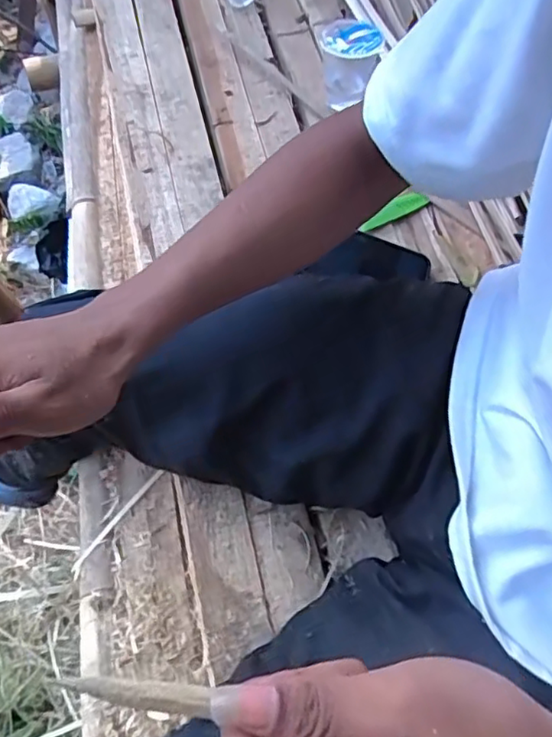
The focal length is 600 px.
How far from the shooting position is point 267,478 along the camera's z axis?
461 mm

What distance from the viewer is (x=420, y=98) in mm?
330

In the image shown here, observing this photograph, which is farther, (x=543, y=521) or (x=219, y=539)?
(x=219, y=539)

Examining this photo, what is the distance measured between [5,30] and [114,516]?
1956 mm

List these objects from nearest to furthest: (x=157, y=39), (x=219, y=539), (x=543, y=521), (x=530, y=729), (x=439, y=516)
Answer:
(x=530, y=729) < (x=543, y=521) < (x=439, y=516) < (x=219, y=539) < (x=157, y=39)

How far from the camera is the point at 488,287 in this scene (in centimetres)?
47.1

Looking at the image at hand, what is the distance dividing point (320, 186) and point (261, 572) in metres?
0.299

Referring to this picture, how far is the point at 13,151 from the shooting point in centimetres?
155.9

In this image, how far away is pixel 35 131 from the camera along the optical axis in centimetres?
158.8

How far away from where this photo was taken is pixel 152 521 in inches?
22.72

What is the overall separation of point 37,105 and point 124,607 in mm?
1651

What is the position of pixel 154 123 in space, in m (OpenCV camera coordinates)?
(-0.135, -0.274, 0.645)

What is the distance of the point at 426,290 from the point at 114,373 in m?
0.282

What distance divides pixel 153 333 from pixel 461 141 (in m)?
0.197

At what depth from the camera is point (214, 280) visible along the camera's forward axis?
1.154ft

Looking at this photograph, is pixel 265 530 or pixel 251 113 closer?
pixel 265 530

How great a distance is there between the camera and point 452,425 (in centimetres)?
42.4

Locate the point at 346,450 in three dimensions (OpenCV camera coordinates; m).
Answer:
(0.050, 0.058, 0.447)

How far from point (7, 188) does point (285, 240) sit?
56.24 inches

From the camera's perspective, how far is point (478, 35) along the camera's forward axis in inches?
11.54

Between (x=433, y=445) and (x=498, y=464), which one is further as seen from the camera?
(x=433, y=445)

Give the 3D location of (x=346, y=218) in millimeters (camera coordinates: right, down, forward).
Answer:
(47, -100, 397)

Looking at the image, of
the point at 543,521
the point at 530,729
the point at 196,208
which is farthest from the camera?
the point at 196,208
